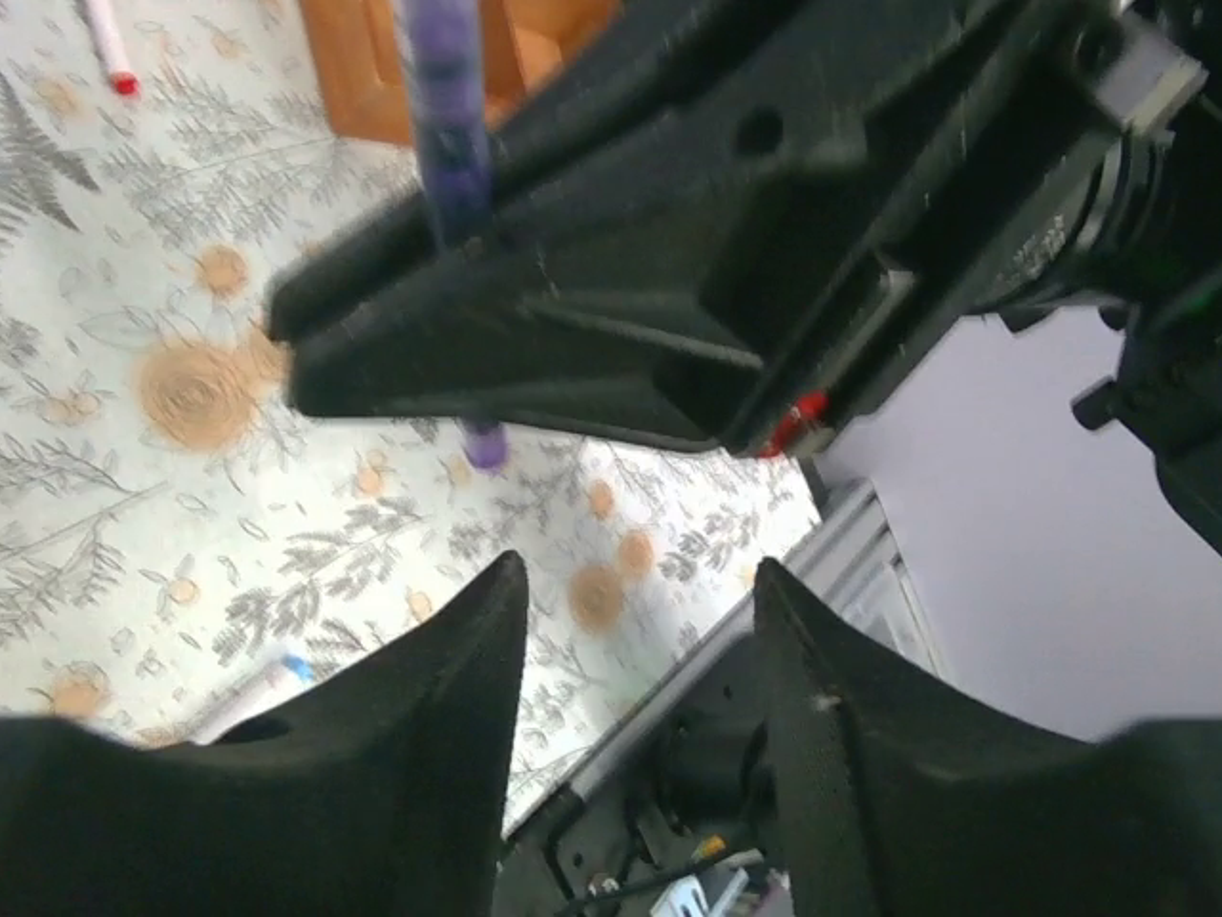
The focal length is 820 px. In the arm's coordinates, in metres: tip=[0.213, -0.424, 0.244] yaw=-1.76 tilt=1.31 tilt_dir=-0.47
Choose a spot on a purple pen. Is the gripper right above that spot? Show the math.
Purple pen: at (464, 205)
Going straight down, the gripper lands at: (195, 651)
Gap right in the picture ≈ -0.052 m (measured in the arm's xy plane; from this camera angle, the point appears right of the landing spot)
Gap up in the picture ≈ 0.043 m
Picture right, in the arm's axes = (cos(yaw), sin(yaw)) = (cos(-1.76), sin(-1.76)) = (-0.188, -0.982)
Picture up, in the arm's axes = (-sin(yaw), cos(yaw)) = (0.982, -0.188)
Move = gap right × picture right + gap up × picture up = -0.052 × (-0.188, -0.982) + 0.043 × (0.982, -0.188) = (0.052, 0.043) m
Goal = tip + move = (0.213, -0.424) + (0.052, 0.043) = (0.265, -0.381) m
Distance to move = √(0.052² + 0.043²) = 0.067 m
Lined up (within 0.02 m)? 0.067 ≥ 0.02, so no
